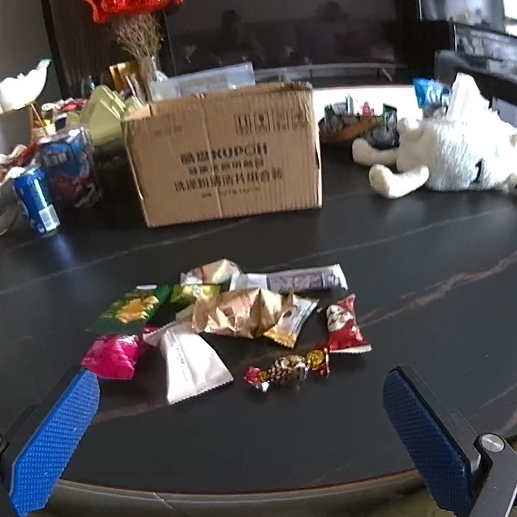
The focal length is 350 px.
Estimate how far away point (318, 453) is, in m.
0.197
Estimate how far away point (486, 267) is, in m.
0.306
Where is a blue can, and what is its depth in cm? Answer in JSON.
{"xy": [32, 190], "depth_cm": 46.0}
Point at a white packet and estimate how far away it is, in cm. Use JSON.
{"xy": [196, 368], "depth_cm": 25.5}
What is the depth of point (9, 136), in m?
2.467
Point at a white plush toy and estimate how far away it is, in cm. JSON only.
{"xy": [463, 150], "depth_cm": 40.2}
